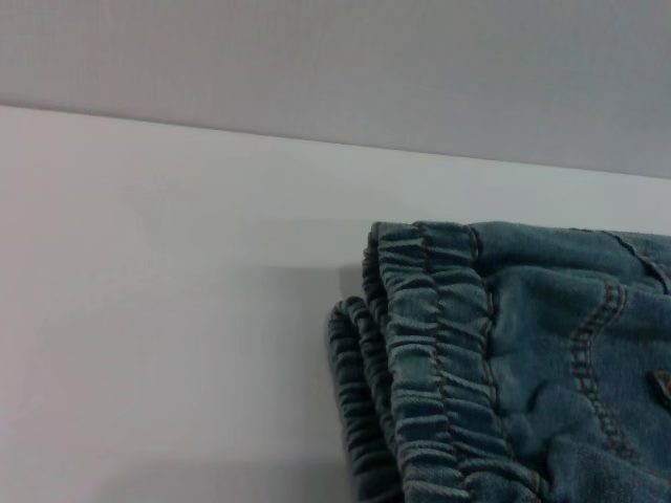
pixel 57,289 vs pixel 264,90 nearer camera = pixel 57,289
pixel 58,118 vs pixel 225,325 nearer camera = pixel 225,325
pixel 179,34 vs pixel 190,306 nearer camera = pixel 190,306
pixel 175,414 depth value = 21.5 centimetres
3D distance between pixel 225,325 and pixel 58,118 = 15.3 centimetres
